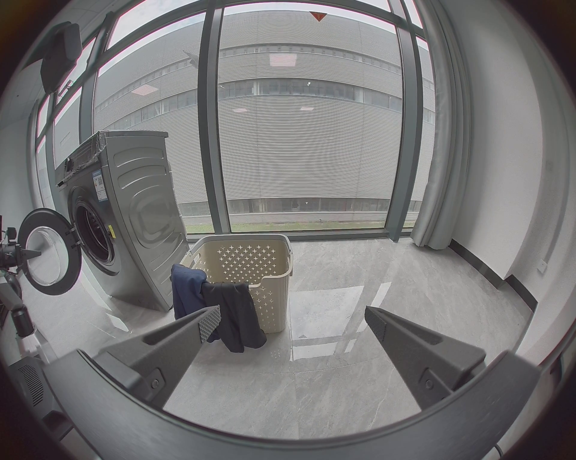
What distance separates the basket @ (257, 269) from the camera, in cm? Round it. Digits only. 70
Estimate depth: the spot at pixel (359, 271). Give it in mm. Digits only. 932
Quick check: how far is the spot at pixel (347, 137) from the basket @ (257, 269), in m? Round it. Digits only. 1.08
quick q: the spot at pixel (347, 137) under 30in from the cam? no
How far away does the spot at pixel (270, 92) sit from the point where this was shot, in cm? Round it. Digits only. 83
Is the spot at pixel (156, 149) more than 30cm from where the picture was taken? yes
